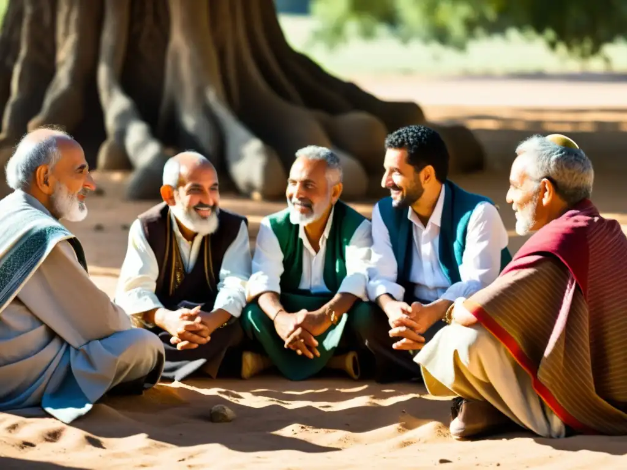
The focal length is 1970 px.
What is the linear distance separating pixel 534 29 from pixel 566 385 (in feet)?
90.4

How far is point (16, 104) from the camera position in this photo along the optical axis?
22914mm

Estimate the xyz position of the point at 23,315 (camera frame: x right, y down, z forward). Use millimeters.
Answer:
(-1304, 362, 8857)

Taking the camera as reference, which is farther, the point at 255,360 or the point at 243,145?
the point at 243,145

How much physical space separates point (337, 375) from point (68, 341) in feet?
7.32

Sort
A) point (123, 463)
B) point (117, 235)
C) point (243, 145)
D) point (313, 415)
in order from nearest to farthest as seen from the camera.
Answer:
1. point (123, 463)
2. point (313, 415)
3. point (117, 235)
4. point (243, 145)

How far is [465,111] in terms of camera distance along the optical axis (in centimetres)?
4078

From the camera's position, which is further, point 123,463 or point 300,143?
point 300,143

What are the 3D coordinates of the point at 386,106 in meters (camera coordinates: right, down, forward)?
(0.90, -1.59, 24.36)

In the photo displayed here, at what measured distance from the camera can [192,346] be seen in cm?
1023

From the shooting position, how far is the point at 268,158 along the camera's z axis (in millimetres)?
19607

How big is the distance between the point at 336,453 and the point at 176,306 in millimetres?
2586

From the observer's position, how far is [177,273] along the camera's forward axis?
35.2ft

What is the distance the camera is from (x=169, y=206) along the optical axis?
35.1 ft

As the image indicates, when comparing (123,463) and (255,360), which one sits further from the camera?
(255,360)

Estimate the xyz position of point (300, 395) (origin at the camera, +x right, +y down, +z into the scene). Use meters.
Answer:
(-0.06, 0.81, 10.01)

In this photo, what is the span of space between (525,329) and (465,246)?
2254 millimetres

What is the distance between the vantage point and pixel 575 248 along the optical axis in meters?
8.09

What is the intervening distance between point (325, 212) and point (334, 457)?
300 centimetres

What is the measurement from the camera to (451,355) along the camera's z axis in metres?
8.20

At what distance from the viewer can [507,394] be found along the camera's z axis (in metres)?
8.17

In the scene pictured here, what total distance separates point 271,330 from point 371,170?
11585 millimetres

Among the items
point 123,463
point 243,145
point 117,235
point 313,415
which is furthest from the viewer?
point 243,145
